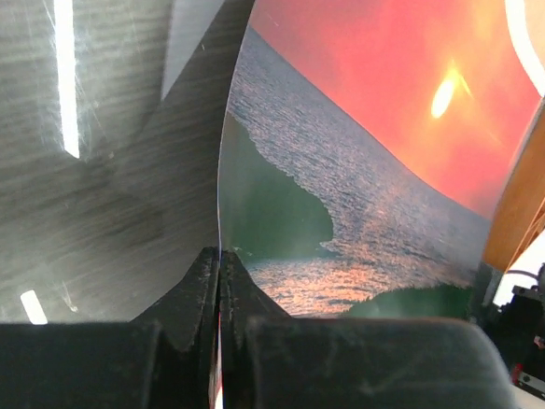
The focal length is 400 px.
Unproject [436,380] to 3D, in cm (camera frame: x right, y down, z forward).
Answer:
(1.3, 1.4, 3.3)

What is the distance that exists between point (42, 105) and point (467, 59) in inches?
11.55

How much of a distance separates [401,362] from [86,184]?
12.7 centimetres

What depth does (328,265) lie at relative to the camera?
10.66 inches

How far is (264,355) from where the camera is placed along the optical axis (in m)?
0.033

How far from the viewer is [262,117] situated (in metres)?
0.183

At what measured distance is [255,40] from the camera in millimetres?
162

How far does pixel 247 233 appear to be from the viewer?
206 millimetres

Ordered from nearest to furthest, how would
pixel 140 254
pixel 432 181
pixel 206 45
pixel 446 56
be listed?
pixel 206 45
pixel 140 254
pixel 446 56
pixel 432 181

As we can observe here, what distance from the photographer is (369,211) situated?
0.932ft

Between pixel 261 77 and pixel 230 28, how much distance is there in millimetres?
27

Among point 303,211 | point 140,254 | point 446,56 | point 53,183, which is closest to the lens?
point 53,183

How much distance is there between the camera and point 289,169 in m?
0.211

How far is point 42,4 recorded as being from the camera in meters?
0.101

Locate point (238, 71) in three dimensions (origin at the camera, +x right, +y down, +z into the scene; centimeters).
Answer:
(-1.4, -5.4, 16.2)

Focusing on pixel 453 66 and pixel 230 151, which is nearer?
pixel 230 151

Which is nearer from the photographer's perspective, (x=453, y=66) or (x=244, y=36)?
(x=244, y=36)

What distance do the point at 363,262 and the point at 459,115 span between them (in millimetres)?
140

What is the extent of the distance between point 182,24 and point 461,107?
0.860ft

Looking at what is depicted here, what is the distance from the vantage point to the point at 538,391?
15.13 inches

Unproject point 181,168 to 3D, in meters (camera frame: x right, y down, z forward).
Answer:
(-0.038, -0.015, 0.163)

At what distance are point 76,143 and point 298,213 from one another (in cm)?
13.3

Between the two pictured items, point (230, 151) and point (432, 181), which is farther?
point (432, 181)
